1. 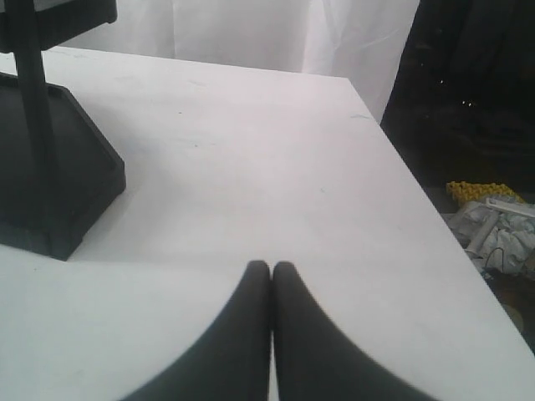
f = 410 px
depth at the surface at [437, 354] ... 0.284m
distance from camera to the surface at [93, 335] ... 0.268m
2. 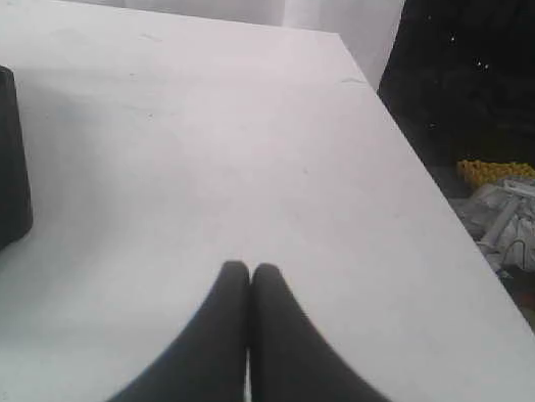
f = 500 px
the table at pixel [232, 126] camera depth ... 0.472m
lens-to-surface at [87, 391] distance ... 0.263m
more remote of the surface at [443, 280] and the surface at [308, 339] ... the surface at [443, 280]
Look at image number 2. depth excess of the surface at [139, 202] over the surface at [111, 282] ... 0.059m
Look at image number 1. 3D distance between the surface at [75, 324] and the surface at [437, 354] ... 0.244m
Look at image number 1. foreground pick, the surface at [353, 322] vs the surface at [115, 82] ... the surface at [353, 322]
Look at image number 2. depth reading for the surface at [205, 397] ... 0.069m
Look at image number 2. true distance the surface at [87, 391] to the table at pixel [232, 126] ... 0.274m
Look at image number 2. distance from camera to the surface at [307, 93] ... 0.542m
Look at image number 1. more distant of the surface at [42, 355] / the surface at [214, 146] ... the surface at [214, 146]
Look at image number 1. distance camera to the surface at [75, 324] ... 0.274m
